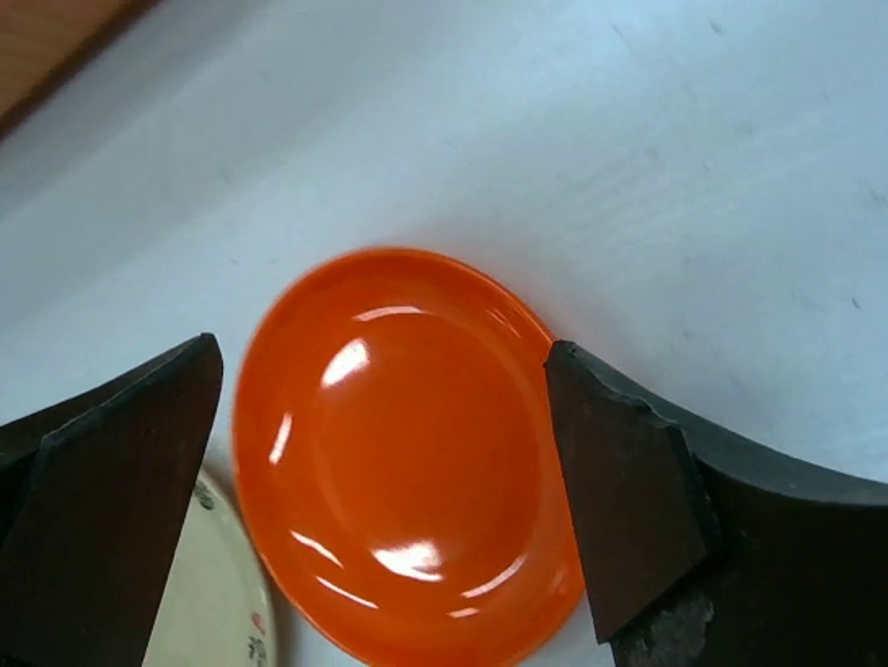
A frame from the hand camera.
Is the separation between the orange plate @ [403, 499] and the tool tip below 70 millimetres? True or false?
false
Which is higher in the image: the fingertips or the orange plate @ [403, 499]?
the fingertips
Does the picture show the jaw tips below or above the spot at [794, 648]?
above
